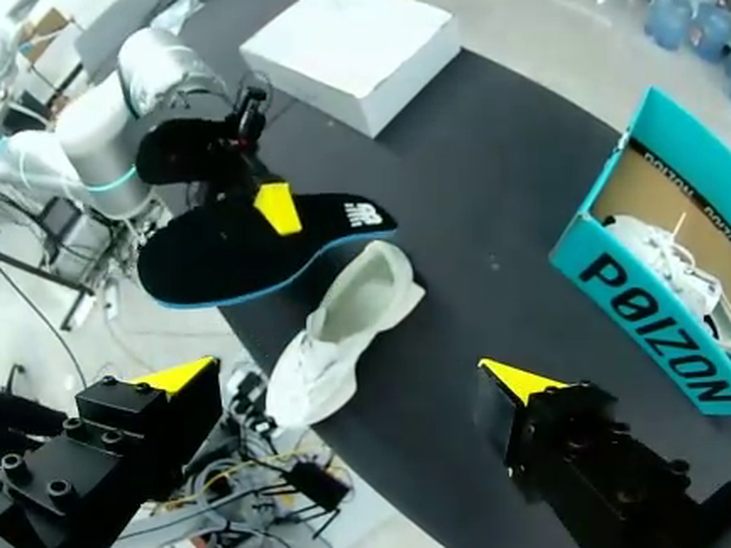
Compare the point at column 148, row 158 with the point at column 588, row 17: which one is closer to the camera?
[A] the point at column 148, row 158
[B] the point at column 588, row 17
[A] the point at column 148, row 158

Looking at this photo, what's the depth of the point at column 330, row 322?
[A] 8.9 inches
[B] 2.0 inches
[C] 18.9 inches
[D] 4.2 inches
[C] 18.9 inches

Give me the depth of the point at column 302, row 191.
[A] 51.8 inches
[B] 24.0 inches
[B] 24.0 inches

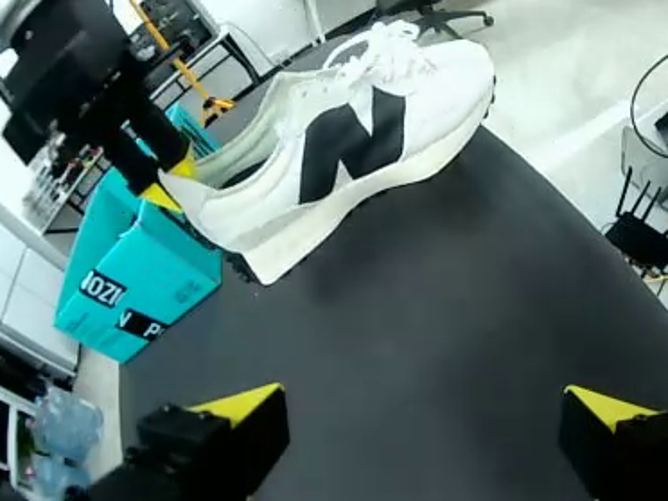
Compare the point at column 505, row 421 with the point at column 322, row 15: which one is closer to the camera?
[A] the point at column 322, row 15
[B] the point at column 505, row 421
[B] the point at column 505, row 421

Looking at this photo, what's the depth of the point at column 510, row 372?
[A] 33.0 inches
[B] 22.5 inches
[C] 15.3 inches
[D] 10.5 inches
[D] 10.5 inches

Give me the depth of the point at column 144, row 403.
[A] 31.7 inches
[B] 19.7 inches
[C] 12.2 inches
[B] 19.7 inches

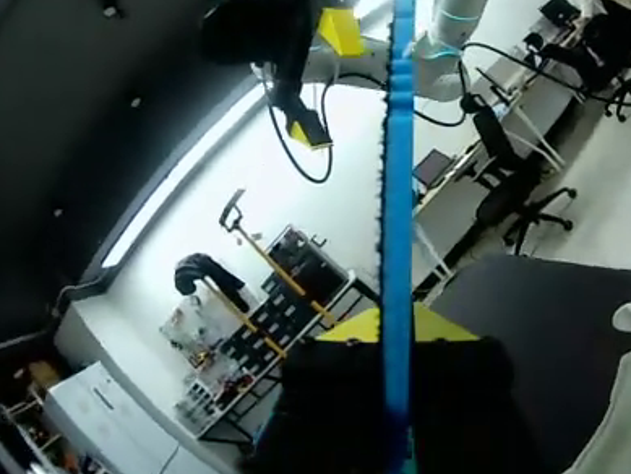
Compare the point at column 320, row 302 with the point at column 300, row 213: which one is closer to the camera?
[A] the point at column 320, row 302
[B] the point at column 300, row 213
[A] the point at column 320, row 302

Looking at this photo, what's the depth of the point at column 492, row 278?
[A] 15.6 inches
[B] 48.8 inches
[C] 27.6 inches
[C] 27.6 inches

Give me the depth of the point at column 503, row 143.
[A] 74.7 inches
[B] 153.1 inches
[A] 74.7 inches

